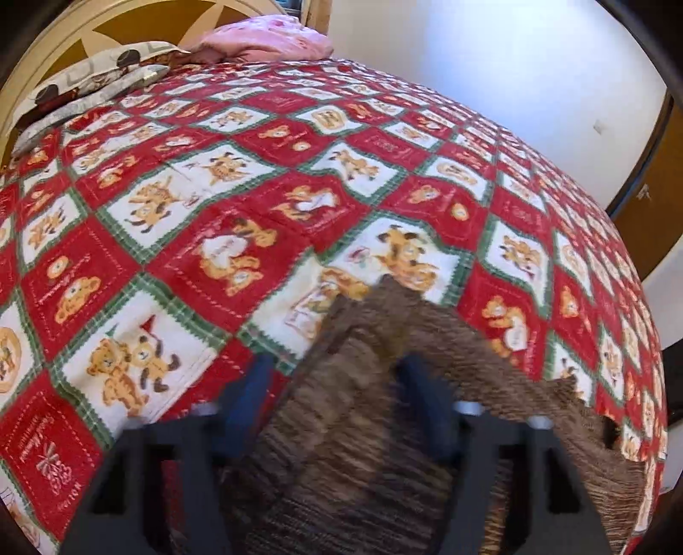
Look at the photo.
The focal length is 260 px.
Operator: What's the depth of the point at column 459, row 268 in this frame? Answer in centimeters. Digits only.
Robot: 16.3
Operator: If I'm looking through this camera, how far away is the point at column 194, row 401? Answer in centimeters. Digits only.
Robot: 9.0
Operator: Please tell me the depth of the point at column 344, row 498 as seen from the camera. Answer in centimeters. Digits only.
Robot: 7.3
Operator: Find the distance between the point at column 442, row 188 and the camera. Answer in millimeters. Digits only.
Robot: 226
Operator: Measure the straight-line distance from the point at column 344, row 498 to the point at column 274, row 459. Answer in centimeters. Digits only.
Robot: 3.0
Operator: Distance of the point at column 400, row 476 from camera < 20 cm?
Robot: yep
